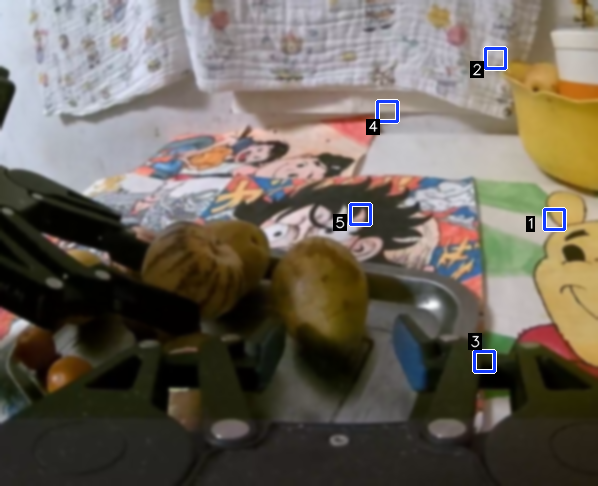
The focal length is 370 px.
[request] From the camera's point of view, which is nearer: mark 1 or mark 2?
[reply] mark 1
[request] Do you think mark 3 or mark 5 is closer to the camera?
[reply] mark 3
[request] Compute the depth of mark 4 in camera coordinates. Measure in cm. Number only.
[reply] 46.3
